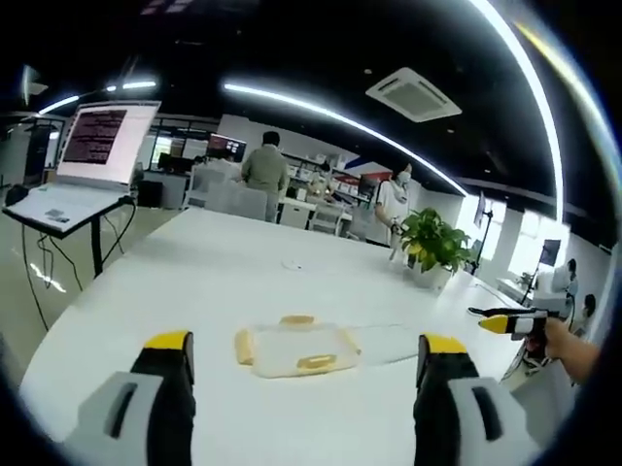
Find the distance between the spot at <167, 145> and the camera. (Unit: cm) Number only. 422
Find the distance between the spot at <297, 137> and the camera. (Unit: cm) Number only. 543
Find the distance between the spot at <345, 114> and the camera. (Unit: cm) Number only. 367
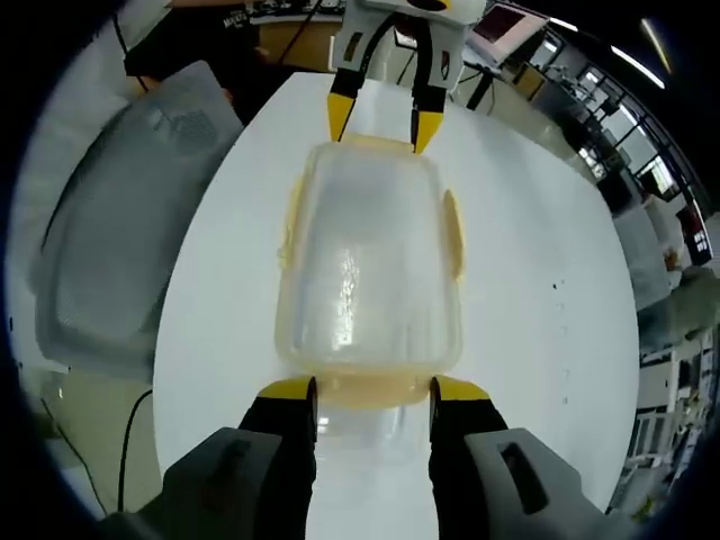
Find the distance between the spot at <466, 198> and the camera. (Unit: cm) Number only. 35
Find the distance between the spot at <218, 403> and the camera. (Unit: cm) Number only. 19
Find the distance between the spot at <505, 255> and the camera. (Unit: cm) Number only. 33
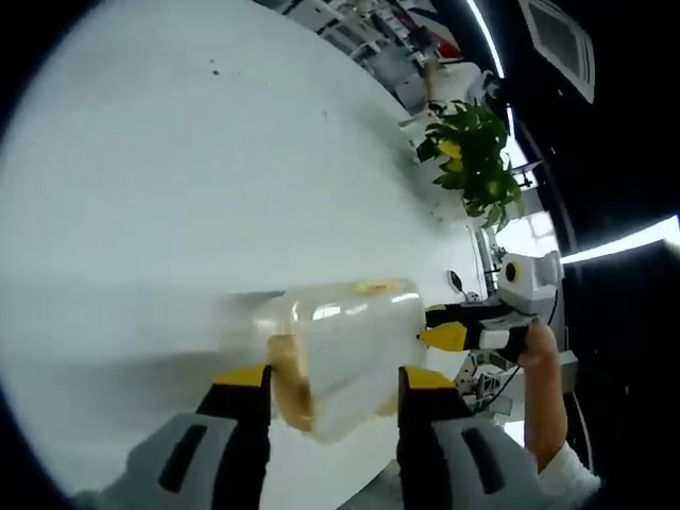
Find the distance between the spot at <422, 288> and the camera. (Unit: cm) Number only. 44
Find the distance between the spot at <344, 200> and the camera. (Unit: cm) Number only. 31
Find the distance between the spot at <359, 441> and the camera. (Unit: cm) Number only. 22
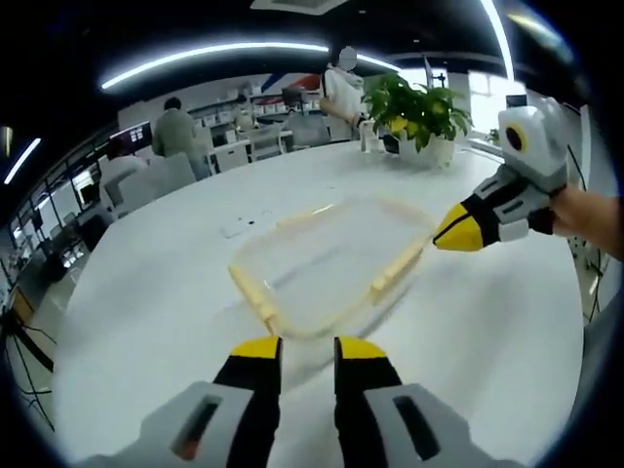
Find the distance between the spot at <306, 119> and the camera. (Unit: cm) Number only. 205
Find the distance between the spot at <261, 352> and the camera. (Unit: cm) Number only. 9
Find the distance between the spot at <224, 95> and the camera. (Unit: cm) Number only. 404
